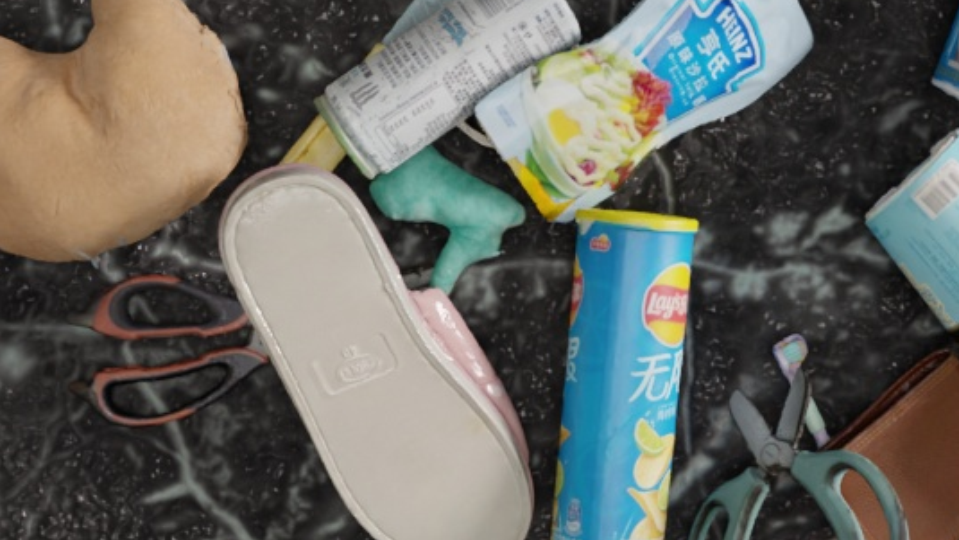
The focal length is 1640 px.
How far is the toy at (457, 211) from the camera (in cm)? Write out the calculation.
Edges: (417, 153), (489, 259)
Actual size ≈ 7.5 cm
Apparent size = √((489 - 417)² + (259 - 153)²) = 128 px
Depth = focal length × actual size / apparent size = 1640 × 7.5 / 128 = 96.1 cm
